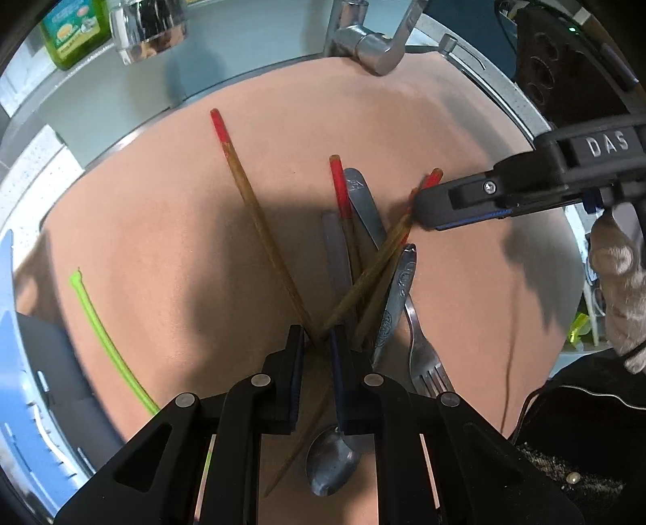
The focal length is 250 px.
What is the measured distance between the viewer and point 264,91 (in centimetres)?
16.6

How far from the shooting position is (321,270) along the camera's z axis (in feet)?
0.468

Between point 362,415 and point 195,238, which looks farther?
point 195,238

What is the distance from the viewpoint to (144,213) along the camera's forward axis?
0.135 metres

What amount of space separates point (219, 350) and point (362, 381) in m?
0.087

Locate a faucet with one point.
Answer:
(372, 44)

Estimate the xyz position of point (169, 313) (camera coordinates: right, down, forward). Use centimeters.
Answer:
(-8.9, 2.6, 12.6)

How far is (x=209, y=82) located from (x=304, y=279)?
23.9cm

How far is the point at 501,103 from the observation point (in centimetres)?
28.8

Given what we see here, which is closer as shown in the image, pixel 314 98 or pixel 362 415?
pixel 362 415

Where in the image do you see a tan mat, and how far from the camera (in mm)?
(161,210), 137 mm

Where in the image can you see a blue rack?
(15, 404)

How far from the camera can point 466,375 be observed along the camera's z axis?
0.141 metres

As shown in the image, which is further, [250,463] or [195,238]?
[195,238]

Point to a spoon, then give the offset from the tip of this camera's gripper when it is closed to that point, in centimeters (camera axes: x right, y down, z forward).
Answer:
[331, 464], offset (0.7, 8.0, -1.8)

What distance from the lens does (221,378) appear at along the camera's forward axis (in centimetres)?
12.3

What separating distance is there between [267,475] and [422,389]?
11.3cm

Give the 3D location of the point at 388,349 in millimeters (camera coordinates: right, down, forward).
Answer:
(40, 48, 137)

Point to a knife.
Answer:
(365,206)

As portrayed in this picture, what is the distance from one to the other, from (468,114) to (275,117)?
0.211 metres

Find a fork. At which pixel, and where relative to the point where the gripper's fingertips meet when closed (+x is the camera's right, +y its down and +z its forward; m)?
(422, 335), offset (0.064, 0.007, 0.011)

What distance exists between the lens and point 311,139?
0.161 meters

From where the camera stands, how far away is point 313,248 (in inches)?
5.69
